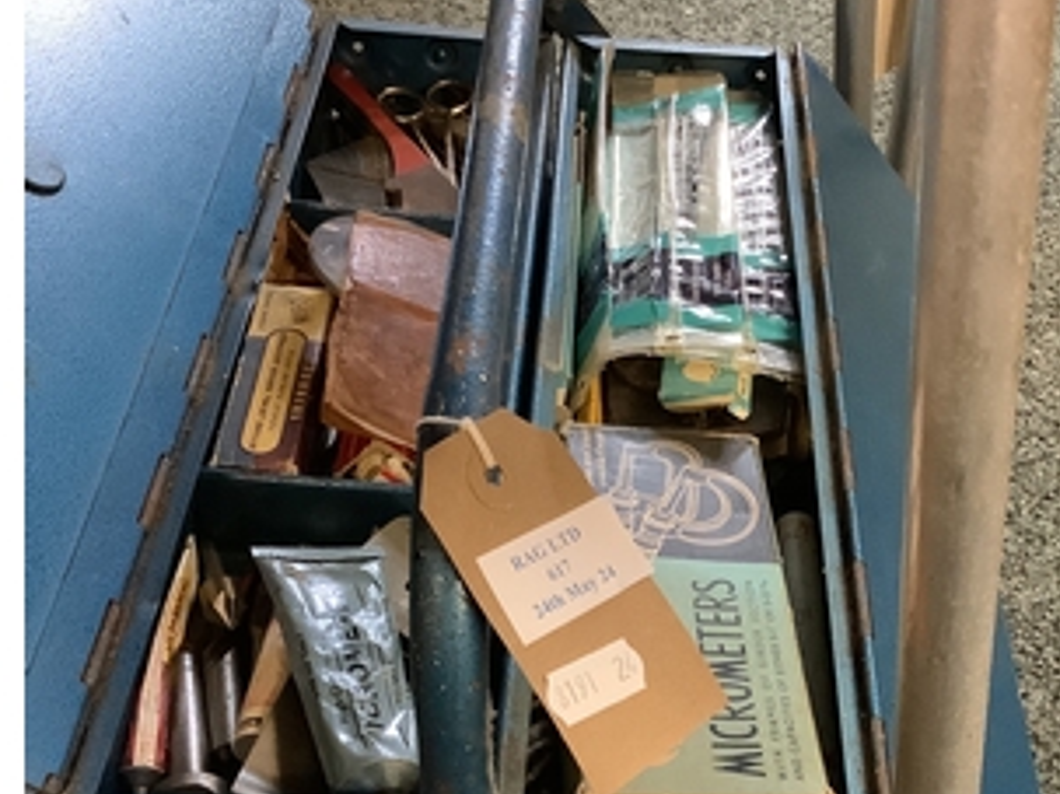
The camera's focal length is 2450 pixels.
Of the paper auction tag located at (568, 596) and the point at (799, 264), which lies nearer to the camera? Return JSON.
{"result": "paper auction tag located at (568, 596)"}
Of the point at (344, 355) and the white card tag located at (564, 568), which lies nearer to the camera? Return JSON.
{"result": "white card tag located at (564, 568)"}
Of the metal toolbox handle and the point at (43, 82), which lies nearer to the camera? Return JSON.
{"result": "metal toolbox handle"}
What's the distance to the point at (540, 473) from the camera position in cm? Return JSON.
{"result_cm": 67.8}
